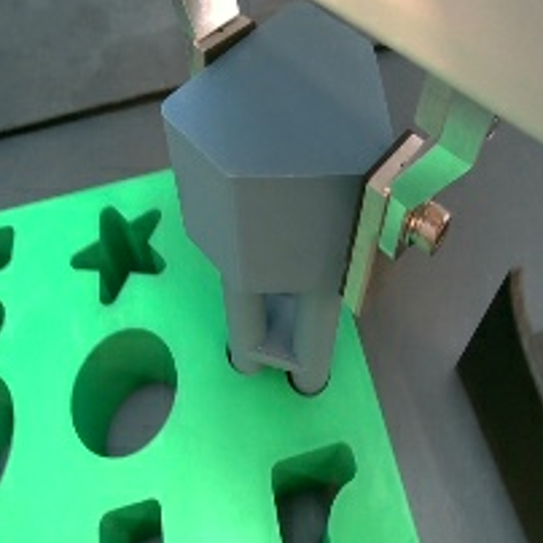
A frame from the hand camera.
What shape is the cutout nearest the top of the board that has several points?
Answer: a star
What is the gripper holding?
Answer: a gray pronged block
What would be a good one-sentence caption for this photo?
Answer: A robot gripper fits a gray part into a green board with variously shaped holes.
farther from camera: the spot at pixel column 17, row 232 than the green block @ column 90, row 466? True or false?
Answer: True
